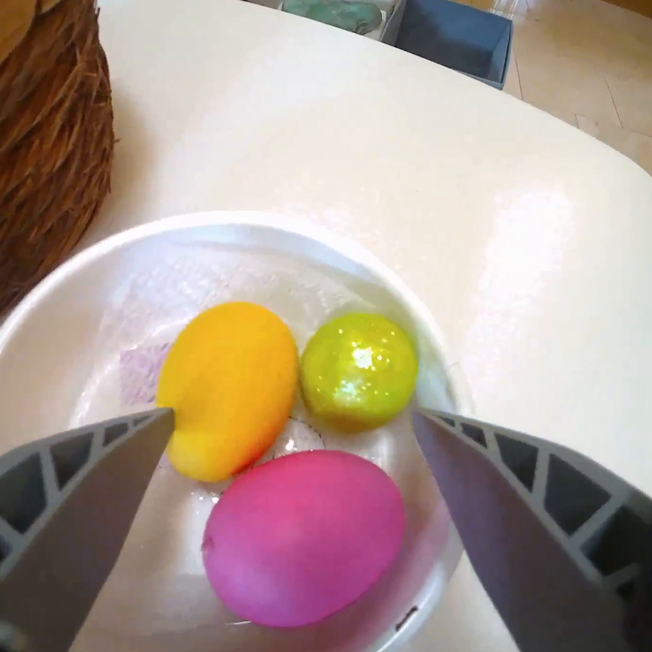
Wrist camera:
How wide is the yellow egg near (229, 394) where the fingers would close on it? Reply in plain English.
Roughly 4.1 cm.
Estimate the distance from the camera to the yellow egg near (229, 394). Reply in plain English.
13.1 cm or so.
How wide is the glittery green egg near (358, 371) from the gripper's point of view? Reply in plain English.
Approximately 3.5 cm.
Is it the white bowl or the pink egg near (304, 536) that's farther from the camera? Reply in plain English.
The white bowl is the more distant one.
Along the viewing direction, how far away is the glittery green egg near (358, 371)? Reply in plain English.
Maybe 12.9 cm.
